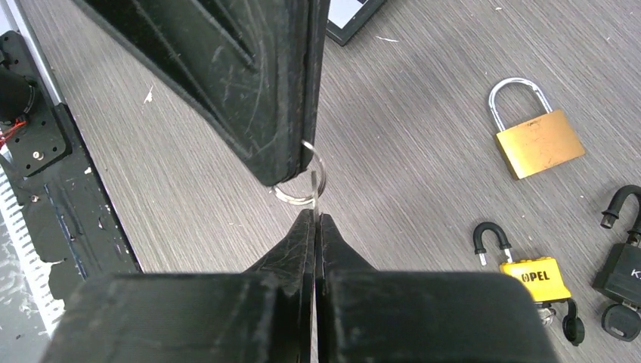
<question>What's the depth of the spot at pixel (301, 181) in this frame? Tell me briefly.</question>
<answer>I'd say 14.1 inches.</answer>
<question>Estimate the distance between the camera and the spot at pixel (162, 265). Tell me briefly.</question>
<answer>Looks like 14.4 inches.</answer>
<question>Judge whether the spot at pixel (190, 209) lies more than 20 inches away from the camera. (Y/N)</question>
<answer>N</answer>
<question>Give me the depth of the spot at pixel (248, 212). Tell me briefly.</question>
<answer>It's about 14.2 inches away.</answer>
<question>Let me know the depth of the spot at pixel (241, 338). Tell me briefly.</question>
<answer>Somewhere near 1.2 inches.</answer>
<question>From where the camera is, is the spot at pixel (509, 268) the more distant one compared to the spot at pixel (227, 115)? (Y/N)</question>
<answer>Y</answer>
